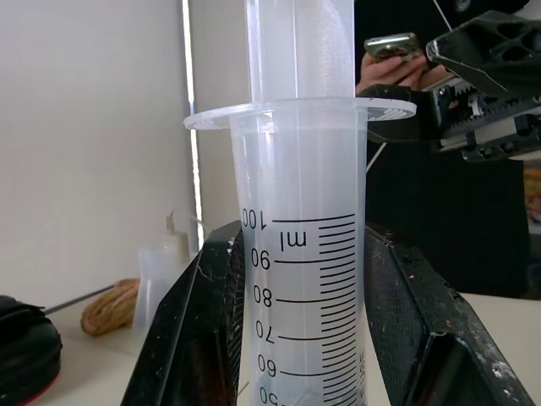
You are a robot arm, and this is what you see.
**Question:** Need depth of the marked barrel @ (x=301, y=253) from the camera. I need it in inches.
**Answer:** 3.3

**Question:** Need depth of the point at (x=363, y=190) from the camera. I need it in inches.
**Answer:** 3.6

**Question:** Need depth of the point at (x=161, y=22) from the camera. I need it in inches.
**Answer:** 36.9

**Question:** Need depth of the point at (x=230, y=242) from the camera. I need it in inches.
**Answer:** 3.3

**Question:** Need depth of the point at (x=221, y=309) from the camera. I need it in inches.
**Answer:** 2.5

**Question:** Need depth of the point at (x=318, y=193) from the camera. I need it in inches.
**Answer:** 3.3

